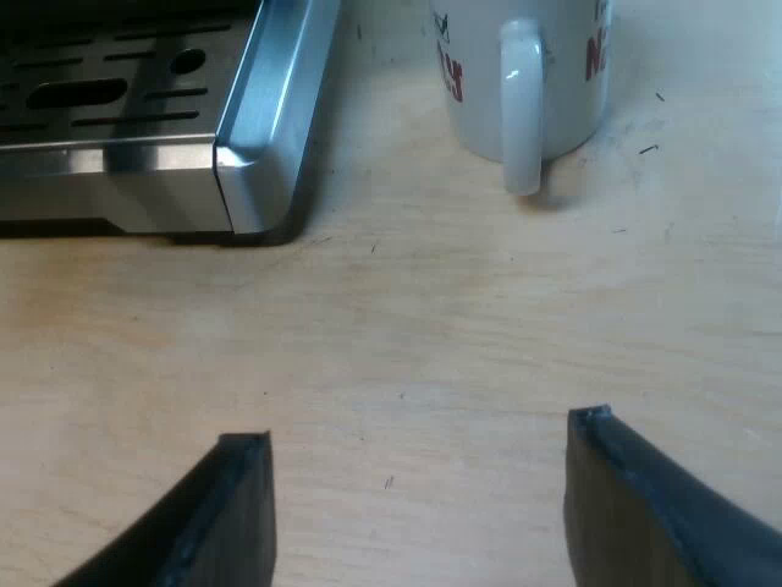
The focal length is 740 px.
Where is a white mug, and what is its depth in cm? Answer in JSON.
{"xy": [522, 61], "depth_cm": 29.3}
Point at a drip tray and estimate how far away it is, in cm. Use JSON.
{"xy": [159, 116], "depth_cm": 35.2}
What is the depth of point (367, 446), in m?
0.303
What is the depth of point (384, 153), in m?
0.394
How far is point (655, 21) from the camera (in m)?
0.414
